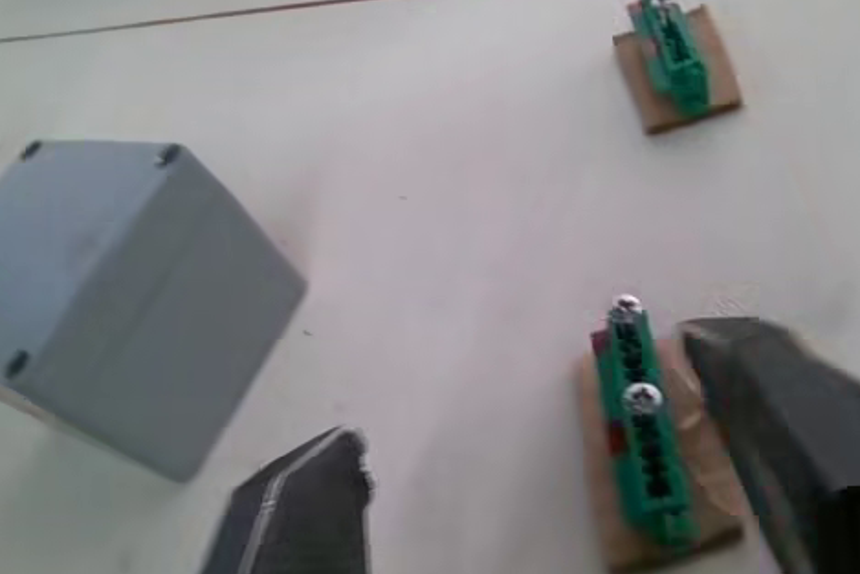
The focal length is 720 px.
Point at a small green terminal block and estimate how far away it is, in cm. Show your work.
Pixel: (642, 442)
Edge pixels: (612, 307), (666, 545)
Size in the image = sqrt((666 - 612)**2 + (545 - 307)**2) = 244 px
Actual size ~ 4.6 cm
Distance from the camera = focal length * actual size / size in the image = 720 * 4.6 / 244 = 13.6 cm
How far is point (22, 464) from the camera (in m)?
0.211
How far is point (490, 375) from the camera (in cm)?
16.3
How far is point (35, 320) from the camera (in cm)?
15.5
